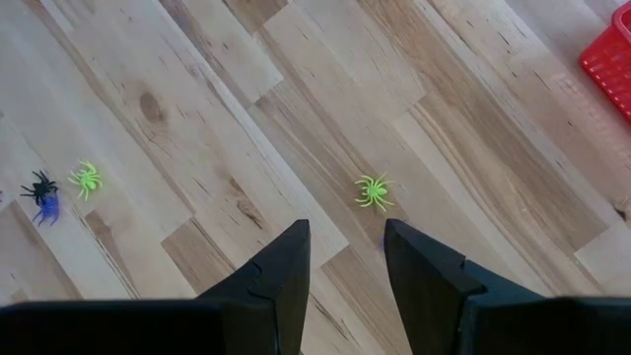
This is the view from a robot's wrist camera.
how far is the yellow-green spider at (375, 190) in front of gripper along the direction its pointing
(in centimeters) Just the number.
14.8

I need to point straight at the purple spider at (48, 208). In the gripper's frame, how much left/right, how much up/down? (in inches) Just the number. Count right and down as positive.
[-10.4, 2.9]

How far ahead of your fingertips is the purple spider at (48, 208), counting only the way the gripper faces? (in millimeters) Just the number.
168

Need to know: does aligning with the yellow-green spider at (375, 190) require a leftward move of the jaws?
no

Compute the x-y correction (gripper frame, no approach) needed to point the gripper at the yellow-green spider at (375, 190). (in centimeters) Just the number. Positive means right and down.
[3.4, 4.7]

